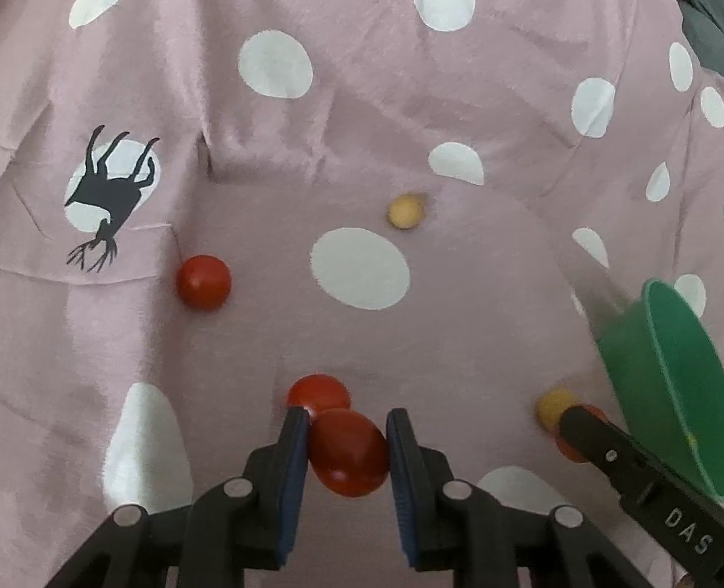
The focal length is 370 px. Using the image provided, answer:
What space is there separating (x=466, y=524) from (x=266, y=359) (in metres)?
0.141

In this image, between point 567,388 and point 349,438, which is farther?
point 567,388

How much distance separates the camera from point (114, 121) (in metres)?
0.197

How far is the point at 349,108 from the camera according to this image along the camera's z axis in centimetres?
29.4

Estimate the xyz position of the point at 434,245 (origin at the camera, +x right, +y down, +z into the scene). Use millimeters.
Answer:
(56, -38, 284)

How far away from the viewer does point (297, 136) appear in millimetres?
252

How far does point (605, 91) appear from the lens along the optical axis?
290mm

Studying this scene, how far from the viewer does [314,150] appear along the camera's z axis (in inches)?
10.03

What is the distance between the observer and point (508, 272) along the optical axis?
0.282m

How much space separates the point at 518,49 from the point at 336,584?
0.415 meters

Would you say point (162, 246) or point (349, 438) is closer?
point (349, 438)

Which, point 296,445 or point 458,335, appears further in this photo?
point 458,335

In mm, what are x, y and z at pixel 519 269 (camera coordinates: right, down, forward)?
(128, -22, 281)

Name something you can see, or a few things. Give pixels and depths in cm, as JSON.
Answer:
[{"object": "small red tomato", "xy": [350, 452], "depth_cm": 9.9}, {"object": "pink dotted cloth", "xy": [231, 113], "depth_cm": 23.1}]

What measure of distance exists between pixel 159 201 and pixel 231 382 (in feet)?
0.369

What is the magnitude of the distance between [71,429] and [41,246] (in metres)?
0.121

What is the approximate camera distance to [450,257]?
0.922 feet

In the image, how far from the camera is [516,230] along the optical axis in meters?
0.299
